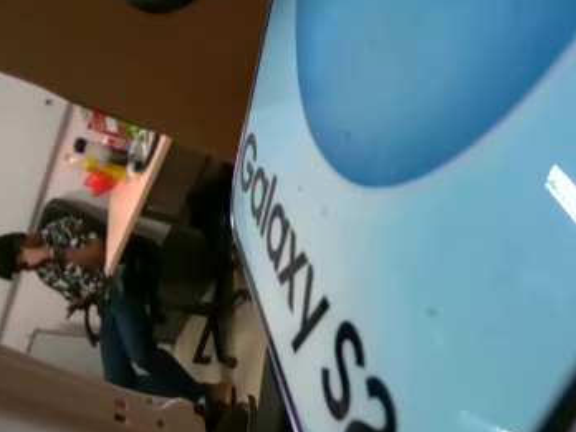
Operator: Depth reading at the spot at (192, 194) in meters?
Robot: ~2.5 m
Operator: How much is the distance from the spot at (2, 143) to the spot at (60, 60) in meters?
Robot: ~1.9 m
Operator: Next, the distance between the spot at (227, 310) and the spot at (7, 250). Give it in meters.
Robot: ~1.1 m
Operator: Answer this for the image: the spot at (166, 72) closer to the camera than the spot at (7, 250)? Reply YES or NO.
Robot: YES
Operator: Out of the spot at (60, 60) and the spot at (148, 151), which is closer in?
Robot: The spot at (60, 60)
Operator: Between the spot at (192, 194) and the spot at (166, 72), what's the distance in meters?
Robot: ~1.8 m
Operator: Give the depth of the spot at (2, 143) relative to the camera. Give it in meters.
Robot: ~2.3 m
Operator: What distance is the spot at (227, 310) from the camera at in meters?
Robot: ~2.7 m
